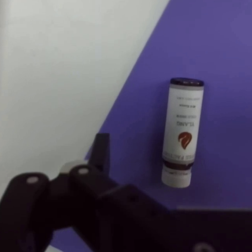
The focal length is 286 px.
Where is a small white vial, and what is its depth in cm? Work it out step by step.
Position in the image: (183, 123)
Endpoints: (175, 187), (187, 78)
Span in the image = √((187 - 175)² + (187 - 78)²) = 110 px
True span ≈ 8.0 cm
Depth = focal length × true span / span in the image = 286 × 8.0 / 110 = 20.8 cm
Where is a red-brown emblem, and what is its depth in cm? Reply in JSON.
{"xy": [185, 139], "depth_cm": 19.8}
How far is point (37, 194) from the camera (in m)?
0.099
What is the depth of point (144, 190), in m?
0.232
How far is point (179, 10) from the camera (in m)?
0.203
